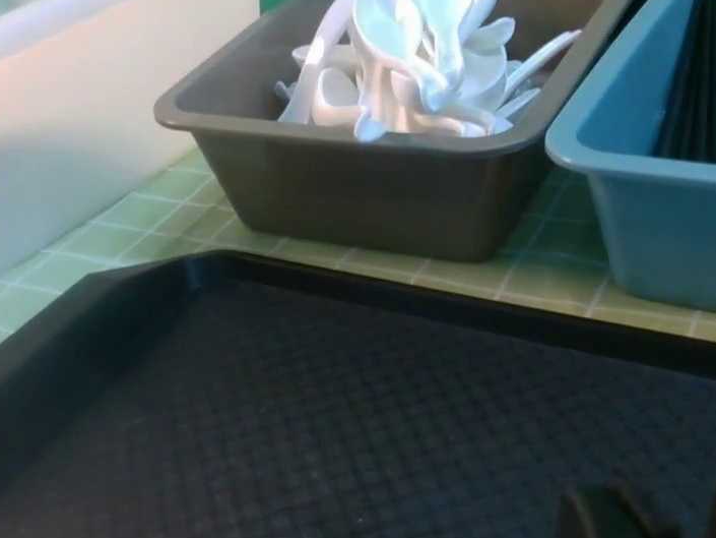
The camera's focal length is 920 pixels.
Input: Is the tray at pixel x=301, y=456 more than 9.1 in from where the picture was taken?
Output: Yep
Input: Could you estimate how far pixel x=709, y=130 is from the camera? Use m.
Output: I'd estimate 0.514 m.
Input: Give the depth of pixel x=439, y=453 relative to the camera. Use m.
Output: 0.403 m or so.
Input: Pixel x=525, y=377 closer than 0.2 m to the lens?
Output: Nope
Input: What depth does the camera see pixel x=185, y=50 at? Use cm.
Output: It's about 64.5 cm away.
